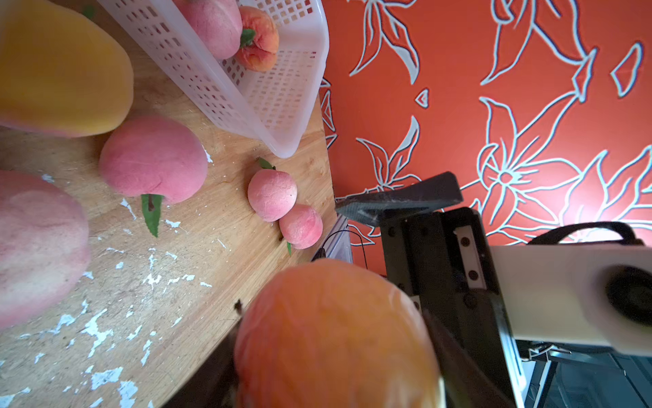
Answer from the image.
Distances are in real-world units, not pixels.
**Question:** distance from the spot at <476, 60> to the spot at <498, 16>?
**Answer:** Approximately 75 mm

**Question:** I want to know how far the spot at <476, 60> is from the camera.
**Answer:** Approximately 495 mm

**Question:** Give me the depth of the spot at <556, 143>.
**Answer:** Approximately 509 mm

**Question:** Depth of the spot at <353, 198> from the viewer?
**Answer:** Approximately 165 mm

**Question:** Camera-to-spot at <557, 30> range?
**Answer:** Approximately 435 mm

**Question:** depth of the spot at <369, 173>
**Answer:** Approximately 722 mm

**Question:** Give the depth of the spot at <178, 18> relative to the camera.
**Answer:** Approximately 181 mm

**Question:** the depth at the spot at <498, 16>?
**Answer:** Approximately 453 mm

